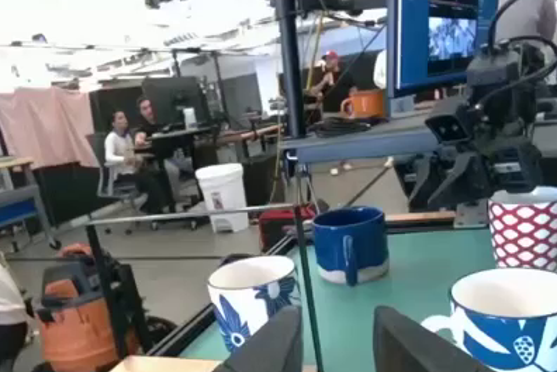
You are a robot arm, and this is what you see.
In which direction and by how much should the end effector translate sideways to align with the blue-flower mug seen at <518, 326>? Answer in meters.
0.124 meters right.
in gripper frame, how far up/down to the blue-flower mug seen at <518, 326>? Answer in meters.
0.084 meters down.
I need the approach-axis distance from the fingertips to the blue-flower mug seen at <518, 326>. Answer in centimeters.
~14.6 centimeters.
